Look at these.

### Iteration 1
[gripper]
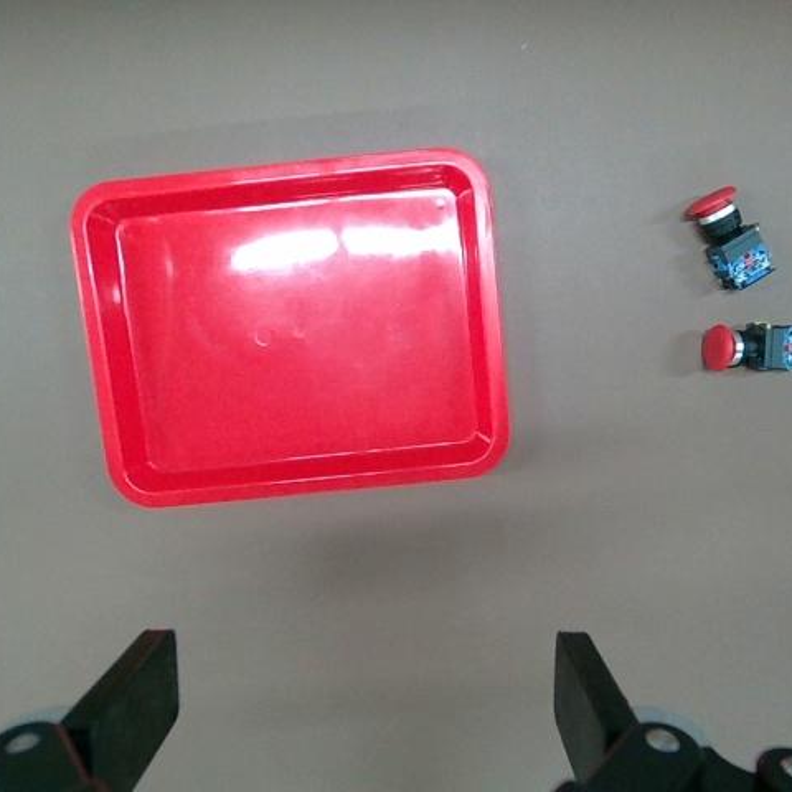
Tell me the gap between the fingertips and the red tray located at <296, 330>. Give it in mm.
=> The gap from the gripper tips to the red tray located at <296, 330> is around 402 mm.

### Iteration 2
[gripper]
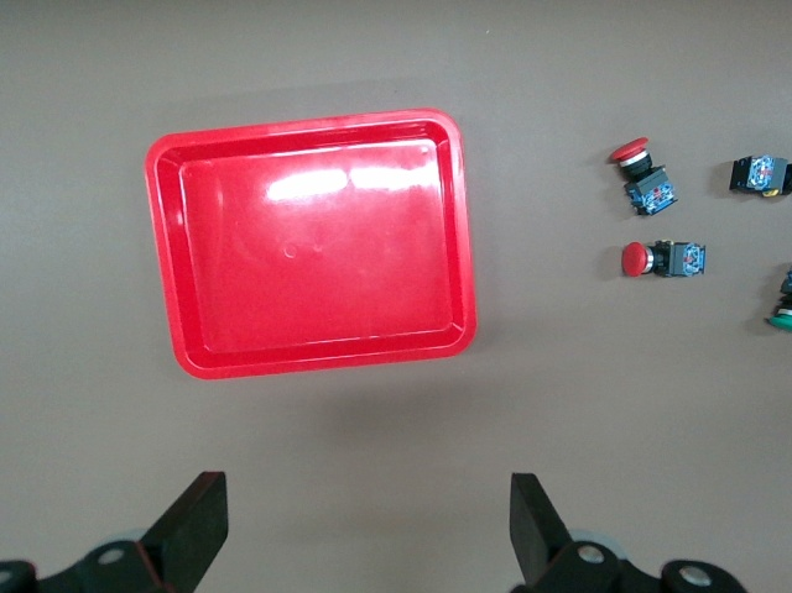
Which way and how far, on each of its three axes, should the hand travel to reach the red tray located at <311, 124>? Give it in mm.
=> Expressed in the hand's own frame, the displacement to the red tray located at <311, 124> is 81 mm left, 215 mm up and 346 mm forward.
